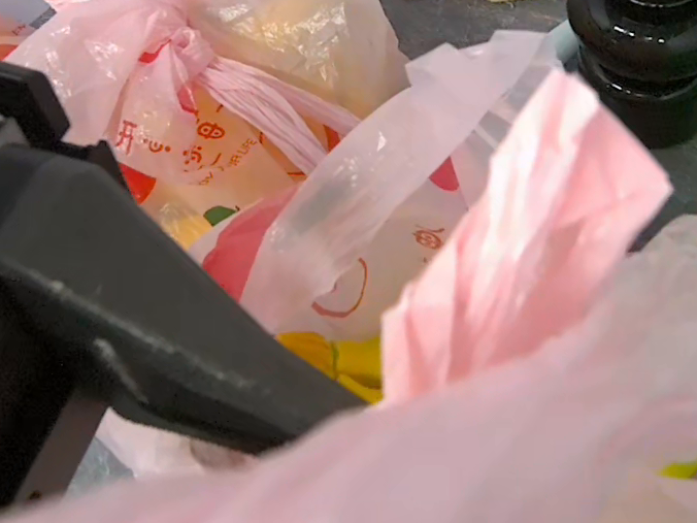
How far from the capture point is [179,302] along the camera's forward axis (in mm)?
116

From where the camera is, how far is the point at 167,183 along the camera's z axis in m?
0.38

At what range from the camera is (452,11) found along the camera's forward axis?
0.52m

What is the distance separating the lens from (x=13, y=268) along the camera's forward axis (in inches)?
4.56

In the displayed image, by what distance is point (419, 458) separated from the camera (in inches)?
3.57

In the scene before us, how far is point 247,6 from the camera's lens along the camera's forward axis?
40.6 centimetres

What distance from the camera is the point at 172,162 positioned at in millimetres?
377

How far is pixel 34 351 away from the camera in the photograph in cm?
12.9

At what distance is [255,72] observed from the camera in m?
0.39
